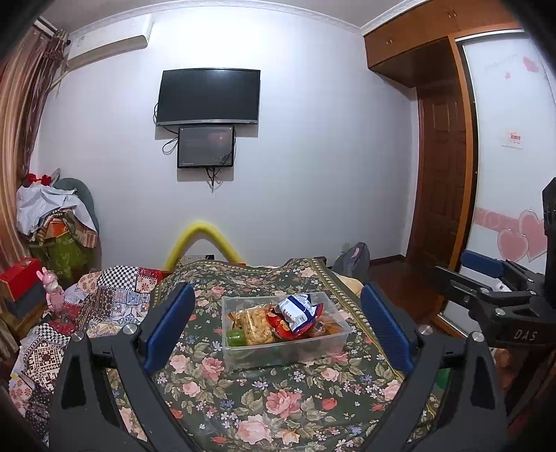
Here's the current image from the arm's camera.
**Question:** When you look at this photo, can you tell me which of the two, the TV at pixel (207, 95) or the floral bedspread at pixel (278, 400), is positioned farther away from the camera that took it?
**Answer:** the TV

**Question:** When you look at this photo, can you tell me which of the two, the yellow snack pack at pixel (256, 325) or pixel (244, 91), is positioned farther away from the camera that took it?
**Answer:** pixel (244, 91)

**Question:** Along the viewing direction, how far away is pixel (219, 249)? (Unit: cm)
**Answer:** 159.2cm

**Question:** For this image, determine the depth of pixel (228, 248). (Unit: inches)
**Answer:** 62.7in

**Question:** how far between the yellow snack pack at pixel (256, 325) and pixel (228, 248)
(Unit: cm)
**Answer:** 127.3cm

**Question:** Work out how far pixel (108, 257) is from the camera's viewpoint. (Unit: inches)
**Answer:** 52.0in

